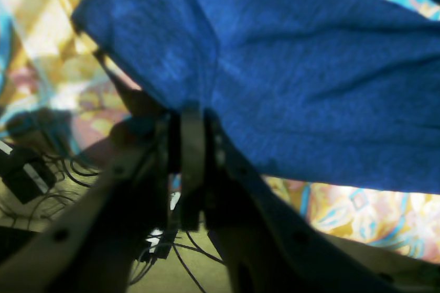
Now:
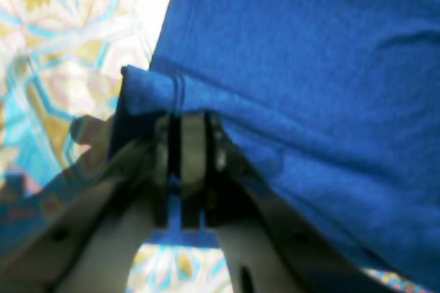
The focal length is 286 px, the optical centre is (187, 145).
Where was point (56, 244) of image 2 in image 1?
on the gripper
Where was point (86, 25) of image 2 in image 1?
out of view
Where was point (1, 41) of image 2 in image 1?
out of view
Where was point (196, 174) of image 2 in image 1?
moved
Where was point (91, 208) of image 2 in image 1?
on the gripper
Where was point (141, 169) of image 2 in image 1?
on the gripper
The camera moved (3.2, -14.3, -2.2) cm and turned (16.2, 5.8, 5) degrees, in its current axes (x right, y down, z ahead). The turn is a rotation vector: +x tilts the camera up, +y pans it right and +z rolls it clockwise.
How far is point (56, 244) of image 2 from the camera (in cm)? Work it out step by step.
Match in image 1: it moves with the camera, so can't triangulate
Estimated depth ≈ 6.1 cm
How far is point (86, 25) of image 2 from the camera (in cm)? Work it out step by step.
Match in image 1: out of view, so can't triangulate
Estimated depth ≈ 17.2 cm
